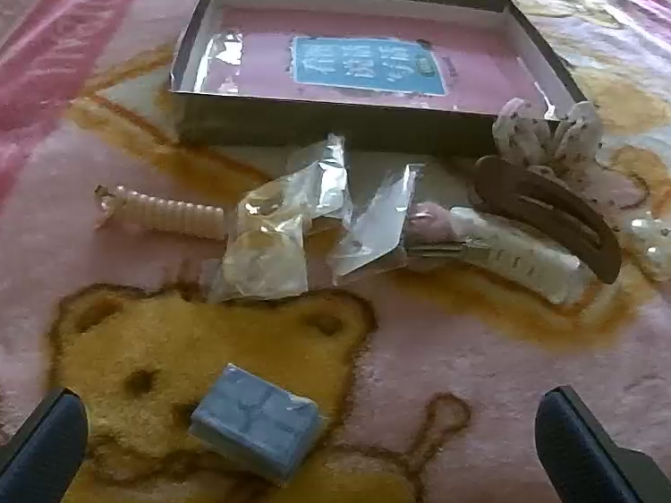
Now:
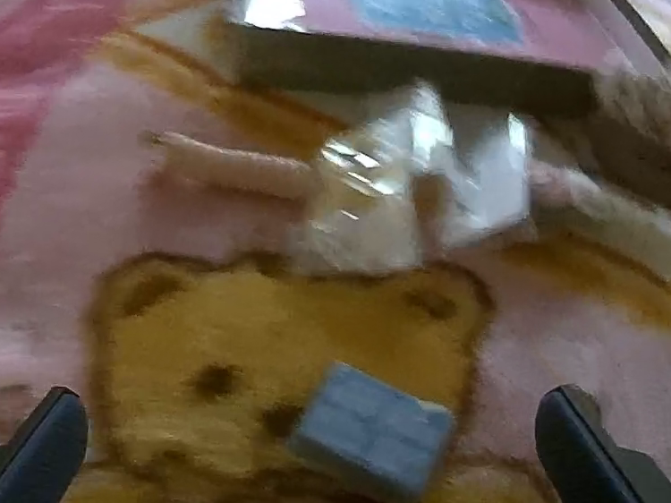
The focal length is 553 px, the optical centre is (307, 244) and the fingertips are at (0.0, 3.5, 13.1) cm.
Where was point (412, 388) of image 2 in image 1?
[291, 386]
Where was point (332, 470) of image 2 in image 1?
[221, 448]
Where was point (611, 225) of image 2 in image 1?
[495, 254]
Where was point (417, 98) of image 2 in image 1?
[325, 151]
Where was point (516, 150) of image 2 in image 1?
[403, 193]
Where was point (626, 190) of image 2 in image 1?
[514, 222]
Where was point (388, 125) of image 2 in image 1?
[296, 176]
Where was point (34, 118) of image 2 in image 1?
[10, 171]
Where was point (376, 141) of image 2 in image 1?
[284, 190]
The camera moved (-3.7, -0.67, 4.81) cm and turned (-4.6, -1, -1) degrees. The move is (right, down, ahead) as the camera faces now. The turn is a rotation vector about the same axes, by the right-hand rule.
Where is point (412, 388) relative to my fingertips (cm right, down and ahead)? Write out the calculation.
Same point in image 1: (291, 386)
Lens distortion: small
Corrected for the turn = (291, 386) rotated by (4.6, 1, 1) degrees = (299, 339)
Shift in x = 299 - 412 = -113 px
Pixels from centre = 299 - 307 = -8 px
Depth = (focal length * move right - pixels from centre * move ahead) / shift = (553 * (-3.7) - (-8) * 4.81) / (-113) = (-2046.1 - (-38.48)) / (-113) = -2007.62 / (-113) = 17.8 cm
Right of the camera ≈ 3.5 cm
Down from the camera ≈ 4.8 cm
Offset = (right, down, depth) - fingertips = (3.5, 4.8, 17.8) - (0.0, 3.5, 13.1) = (3.5, 1.3, 4.7) cm
Would the fingertips close on that exact spot? no
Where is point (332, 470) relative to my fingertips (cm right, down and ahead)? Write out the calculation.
Same point in image 1: (221, 448)
Lens distortion: too large to triangulate
Depth by eye ≈ 15.6 cm
Right of the camera ≈ 0.7 cm
Down from the camera ≈ 6.8 cm
Offset = (right, down, depth) - fingertips = (0.7, 6.8, 15.6) - (0.0, 3.5, 13.1) = (0.7, 3.3, 2.5) cm
Would the fingertips close on that exact spot? no
